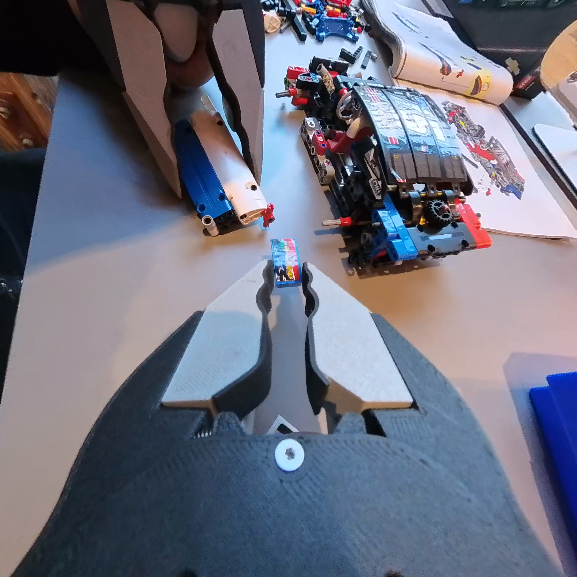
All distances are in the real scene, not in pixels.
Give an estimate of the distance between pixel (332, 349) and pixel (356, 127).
0.174 m.
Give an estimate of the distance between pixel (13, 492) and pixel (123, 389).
0.106 m.
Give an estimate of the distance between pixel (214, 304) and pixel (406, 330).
0.154 m.
